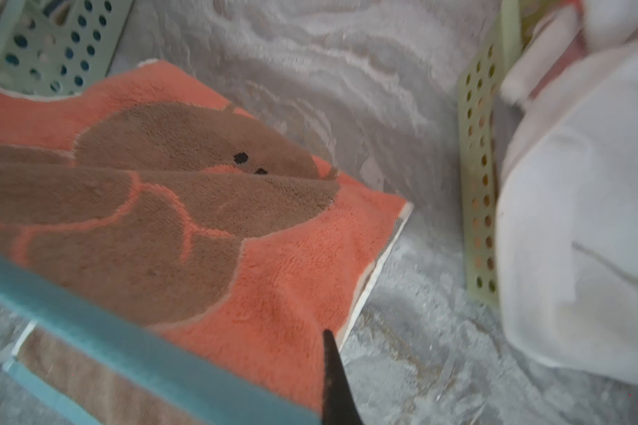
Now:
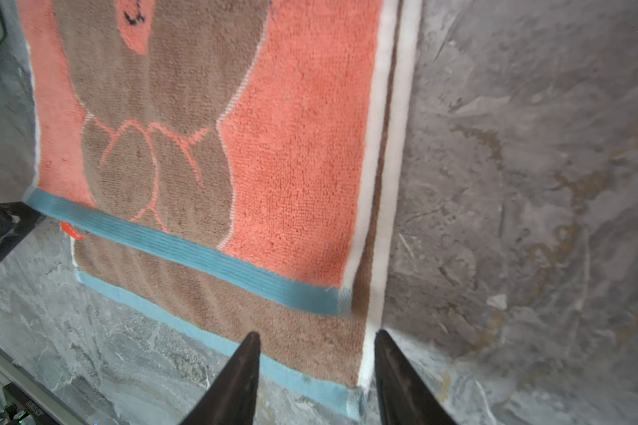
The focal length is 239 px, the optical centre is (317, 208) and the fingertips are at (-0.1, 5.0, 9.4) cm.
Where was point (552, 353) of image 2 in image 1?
out of view
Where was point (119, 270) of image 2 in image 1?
[75, 380]
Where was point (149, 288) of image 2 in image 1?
[109, 413]
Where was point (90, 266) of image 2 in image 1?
[36, 362]
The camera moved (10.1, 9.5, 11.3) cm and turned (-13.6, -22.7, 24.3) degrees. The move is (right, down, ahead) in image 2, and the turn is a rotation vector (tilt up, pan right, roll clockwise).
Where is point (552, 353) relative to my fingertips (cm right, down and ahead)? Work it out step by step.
In image 1: out of view, so can't triangulate
Estimated depth ≈ 8.2 cm
Right of the camera ≈ 8.1 cm
Down from the camera ≈ 4.6 cm
From the fingertips = (right, down, depth) − fingertips = (8.1, 4.6, 8.2) − (-0.1, 5.0, 9.4) = (8.2, -0.4, -1.2) cm
Between the fingers? no
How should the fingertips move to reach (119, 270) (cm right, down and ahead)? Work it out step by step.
In image 1: (75, 380)
Lens distortion: small
Corrected for the turn = (75, 380) rotated by (13.6, 22.7, -24.3) degrees = (282, 324)
Shift in x = 282 − 119 = 163 px
Pixels from centre = 282 − 317 = -35 px
Depth = (focal length × move right − pixels from centre × move ahead) ÷ shift = (239 × 10.1 − (-35) × 11.3) ÷ 163 = (2413.9 − (-395.5)) ÷ 163 = 2809.4 ÷ 163 = 17.2 cm
Right of the camera ≈ -14.3 cm
Down from the camera ≈ 4.2 cm
From the fingertips = (right, down, depth) − fingertips = (-14.3, 4.2, 17.2) − (-0.1, 5.0, 9.4) = (-14.2, -0.8, 7.8) cm
Between the fingers? no
